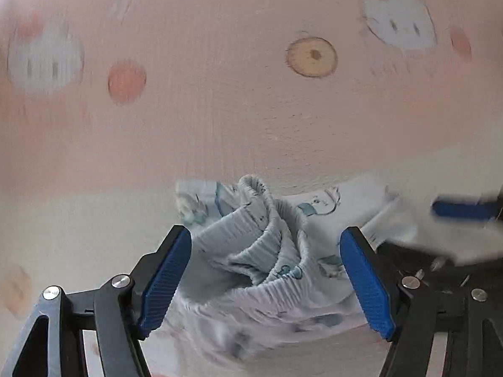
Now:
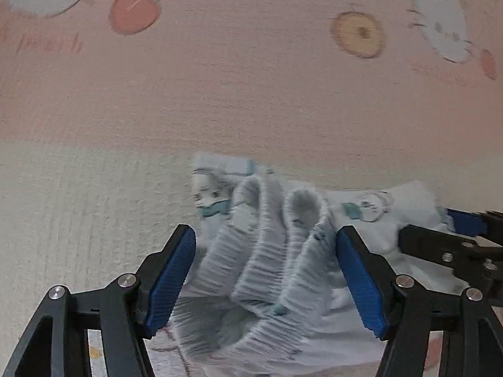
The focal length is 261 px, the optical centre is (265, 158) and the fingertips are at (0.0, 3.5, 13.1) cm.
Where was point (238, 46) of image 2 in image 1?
[211, 94]
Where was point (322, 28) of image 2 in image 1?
[278, 61]
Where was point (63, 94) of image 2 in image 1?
[79, 154]
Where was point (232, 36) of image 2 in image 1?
[205, 86]
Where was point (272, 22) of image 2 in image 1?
[235, 67]
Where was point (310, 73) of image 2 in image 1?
[272, 103]
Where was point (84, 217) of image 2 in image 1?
[102, 247]
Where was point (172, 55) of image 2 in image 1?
[161, 111]
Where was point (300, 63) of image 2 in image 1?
[263, 97]
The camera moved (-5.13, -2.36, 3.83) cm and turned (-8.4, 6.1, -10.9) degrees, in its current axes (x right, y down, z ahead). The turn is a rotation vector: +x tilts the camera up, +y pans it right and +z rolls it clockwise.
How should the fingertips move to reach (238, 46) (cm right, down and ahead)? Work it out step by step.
Match in image 1: (211, 94)
Lens distortion: small
With the camera's turn undone = (211, 94) rotated by (8.4, -6.1, 10.9) degrees = (196, 37)
Shift in x = 196 − 238 = -42 px
Pixels from centre = 196 − 265 = -69 px
Depth = (focal length × move right − pixels from centre × move ahead) / shift = (261 × (-5.13) − (-69) × 3.83) / (-42) = (-1338.93 − (-264.27)) / (-42) = -1074.66 / (-42) = 25.6 cm
Right of the camera ≈ -2.8 cm
Down from the camera ≈ -11.8 cm
Offset = (right, down, depth) − fingertips = (-2.8, -11.8, 25.6) − (0.0, 3.5, 13.1) = (-2.8, -15.3, 12.5) cm
Between the fingers? no
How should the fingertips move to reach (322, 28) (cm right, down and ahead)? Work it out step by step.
Match in image 1: (278, 61)
Lens distortion: too large to triangulate
Estimated depth ≈ 26.7 cm
Right of the camera ≈ 6.6 cm
Down from the camera ≈ -14.8 cm
Offset = (right, down, depth) − fingertips = (6.6, -14.8, 26.7) − (0.0, 3.5, 13.1) = (6.6, -18.3, 13.6) cm
Between the fingers? no
